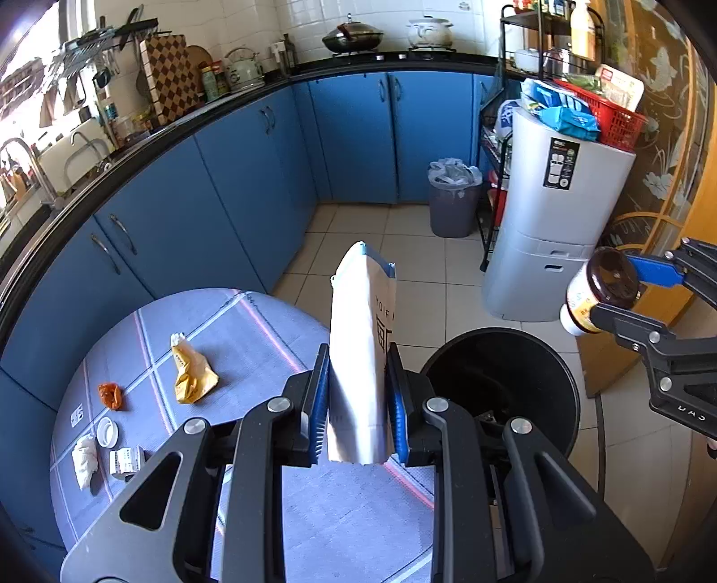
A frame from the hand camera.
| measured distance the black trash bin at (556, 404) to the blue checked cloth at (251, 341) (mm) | 397 |
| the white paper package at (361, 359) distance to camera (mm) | 88 |
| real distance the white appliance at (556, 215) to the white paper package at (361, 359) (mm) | 749 |
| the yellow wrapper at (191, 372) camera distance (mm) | 246 |
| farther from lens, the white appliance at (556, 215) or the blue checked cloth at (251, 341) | white appliance |
